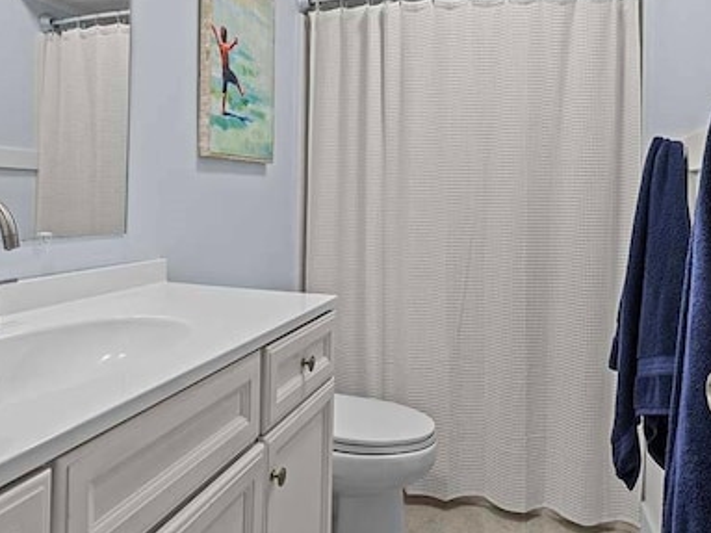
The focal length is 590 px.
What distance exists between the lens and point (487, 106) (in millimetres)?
2105

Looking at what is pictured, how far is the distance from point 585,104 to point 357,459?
1388 mm

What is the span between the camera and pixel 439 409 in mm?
2229

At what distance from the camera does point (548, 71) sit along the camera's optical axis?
6.64 feet

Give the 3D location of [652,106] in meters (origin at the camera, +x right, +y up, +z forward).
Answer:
(1.00, 0.54, 1.87)

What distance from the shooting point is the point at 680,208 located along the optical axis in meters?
1.31

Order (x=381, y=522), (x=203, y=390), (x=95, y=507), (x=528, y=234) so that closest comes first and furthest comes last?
(x=95, y=507), (x=203, y=390), (x=381, y=522), (x=528, y=234)

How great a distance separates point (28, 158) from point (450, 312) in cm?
145

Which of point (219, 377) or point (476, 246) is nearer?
point (219, 377)

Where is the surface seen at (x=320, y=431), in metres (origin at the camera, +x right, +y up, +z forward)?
(-0.07, -0.35, 1.32)

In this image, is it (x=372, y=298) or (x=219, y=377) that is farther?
(x=372, y=298)

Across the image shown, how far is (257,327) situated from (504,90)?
1457 millimetres

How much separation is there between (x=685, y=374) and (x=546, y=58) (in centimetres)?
149

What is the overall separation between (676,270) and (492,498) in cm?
125

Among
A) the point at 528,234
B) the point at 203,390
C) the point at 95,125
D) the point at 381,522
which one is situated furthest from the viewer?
the point at 528,234

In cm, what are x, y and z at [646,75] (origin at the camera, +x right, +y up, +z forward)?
(102, 67, 193)

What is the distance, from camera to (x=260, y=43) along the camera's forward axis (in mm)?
1988

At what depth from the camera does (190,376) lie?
82 cm

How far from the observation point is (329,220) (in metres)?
2.35

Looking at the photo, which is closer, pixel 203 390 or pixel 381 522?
pixel 203 390

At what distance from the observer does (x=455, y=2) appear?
2.11 m

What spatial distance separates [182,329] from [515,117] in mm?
1466

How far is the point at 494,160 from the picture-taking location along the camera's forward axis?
211 centimetres
